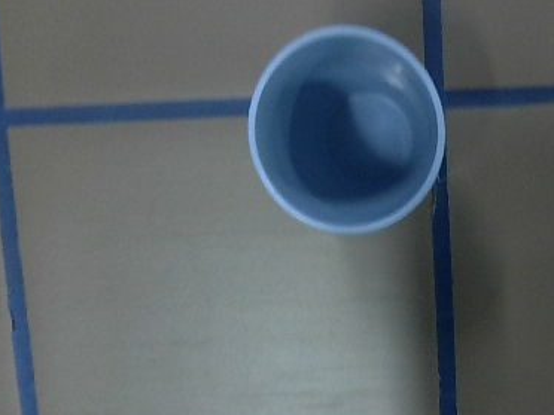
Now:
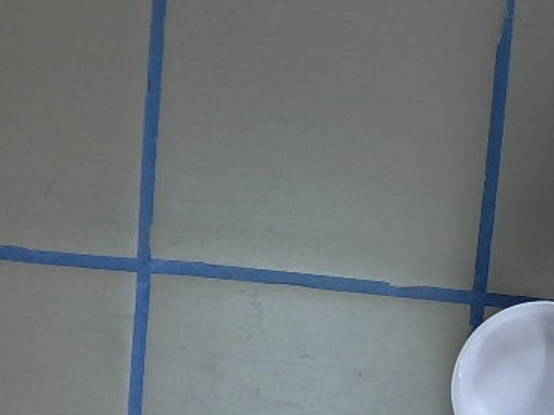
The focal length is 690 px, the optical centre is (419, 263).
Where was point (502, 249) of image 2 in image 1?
out of view
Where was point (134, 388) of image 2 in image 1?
out of view
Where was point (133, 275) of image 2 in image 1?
out of view
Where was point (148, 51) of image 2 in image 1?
[4, 284]
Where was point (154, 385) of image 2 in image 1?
out of view
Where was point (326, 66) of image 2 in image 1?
[225, 271]
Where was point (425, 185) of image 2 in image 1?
[369, 396]
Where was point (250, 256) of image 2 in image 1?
out of view
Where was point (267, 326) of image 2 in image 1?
out of view
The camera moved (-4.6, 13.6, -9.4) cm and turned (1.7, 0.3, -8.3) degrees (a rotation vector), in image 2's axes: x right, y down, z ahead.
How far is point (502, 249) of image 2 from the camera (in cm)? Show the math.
Match in image 1: out of view, so can't triangulate
Estimated depth ≈ 48.6 cm
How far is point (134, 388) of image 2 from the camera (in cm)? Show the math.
Match in image 1: out of view, so can't triangulate
Estimated depth ≈ 50.0 cm
